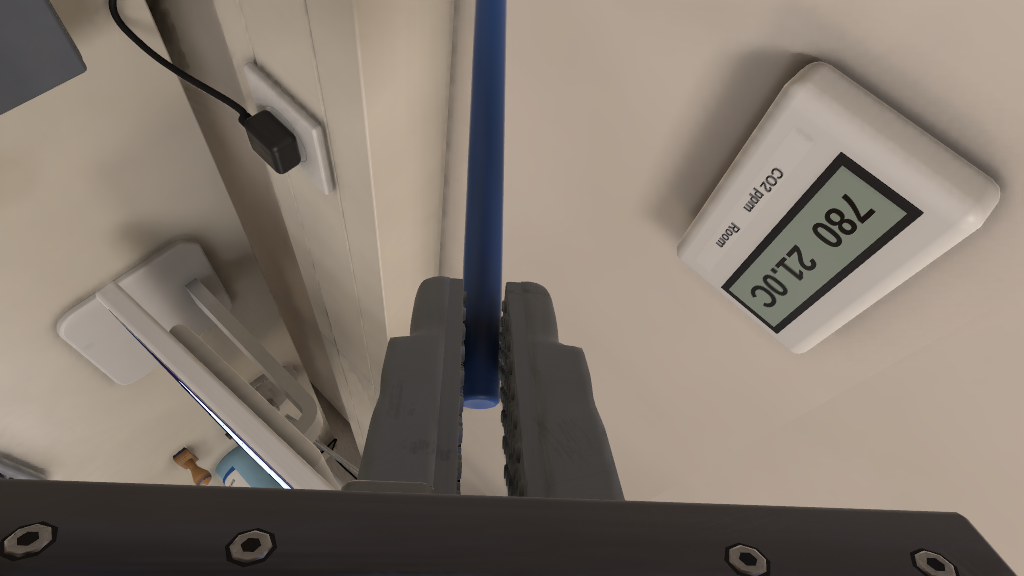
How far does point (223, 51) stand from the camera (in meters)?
0.794

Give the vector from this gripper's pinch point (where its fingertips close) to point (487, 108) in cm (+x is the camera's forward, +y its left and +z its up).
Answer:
(2.6, 0.0, 5.7)

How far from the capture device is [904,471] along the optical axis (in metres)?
0.402

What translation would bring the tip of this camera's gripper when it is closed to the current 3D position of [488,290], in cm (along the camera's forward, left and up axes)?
(0.2, -0.1, 0.6)

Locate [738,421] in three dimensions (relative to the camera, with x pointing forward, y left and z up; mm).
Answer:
(499, -167, -98)

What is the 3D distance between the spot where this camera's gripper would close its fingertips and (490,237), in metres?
0.021

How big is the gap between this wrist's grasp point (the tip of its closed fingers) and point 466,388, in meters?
0.019

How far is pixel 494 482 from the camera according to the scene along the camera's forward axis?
1.214 meters

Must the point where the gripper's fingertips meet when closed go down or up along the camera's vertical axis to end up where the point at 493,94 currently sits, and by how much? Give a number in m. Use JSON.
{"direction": "up", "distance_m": 0.062}

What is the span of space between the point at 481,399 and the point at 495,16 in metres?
0.119

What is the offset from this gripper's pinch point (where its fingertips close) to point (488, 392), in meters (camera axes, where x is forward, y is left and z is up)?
(-0.009, -0.002, -0.017)

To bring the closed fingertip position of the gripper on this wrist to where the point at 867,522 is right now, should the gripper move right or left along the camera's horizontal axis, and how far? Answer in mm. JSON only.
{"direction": "right", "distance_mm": 48}

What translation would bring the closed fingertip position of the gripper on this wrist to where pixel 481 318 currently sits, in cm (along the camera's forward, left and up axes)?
(-0.2, 0.0, -0.1)

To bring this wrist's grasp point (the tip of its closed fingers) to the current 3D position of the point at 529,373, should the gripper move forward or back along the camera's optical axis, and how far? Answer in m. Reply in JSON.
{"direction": "back", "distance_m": 0.040}

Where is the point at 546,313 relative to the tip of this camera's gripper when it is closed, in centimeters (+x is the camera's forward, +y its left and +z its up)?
(-1.8, -1.5, 0.1)

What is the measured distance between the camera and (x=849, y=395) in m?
0.395

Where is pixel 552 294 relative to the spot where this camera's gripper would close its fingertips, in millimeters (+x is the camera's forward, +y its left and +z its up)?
(421, -42, 1)

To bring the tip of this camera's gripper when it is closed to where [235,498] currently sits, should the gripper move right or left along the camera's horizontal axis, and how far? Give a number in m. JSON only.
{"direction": "left", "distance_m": 0.022}
